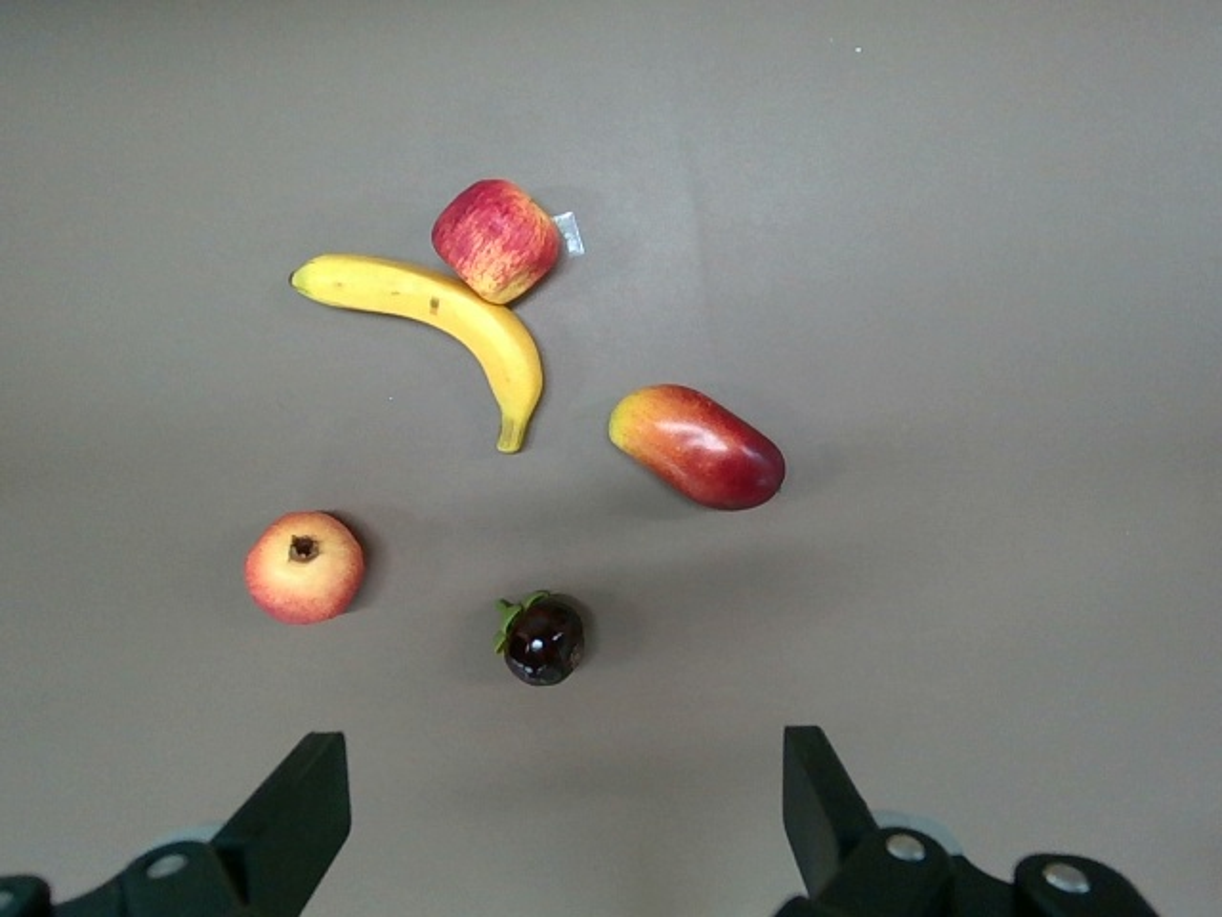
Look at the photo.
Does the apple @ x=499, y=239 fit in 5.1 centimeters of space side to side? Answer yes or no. no
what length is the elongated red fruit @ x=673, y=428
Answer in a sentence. The length of the elongated red fruit @ x=673, y=428 is about 11.5 centimeters.
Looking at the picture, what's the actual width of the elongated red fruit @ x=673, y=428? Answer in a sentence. The breadth of the elongated red fruit @ x=673, y=428 is about 6.0 centimeters.
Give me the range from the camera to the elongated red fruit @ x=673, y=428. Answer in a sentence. The z-distance from the camera to the elongated red fruit @ x=673, y=428 is 48.0 centimeters.
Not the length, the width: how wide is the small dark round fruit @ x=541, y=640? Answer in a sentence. A grasp on the small dark round fruit @ x=541, y=640 requires a jaw opening of about 5.8 centimeters.
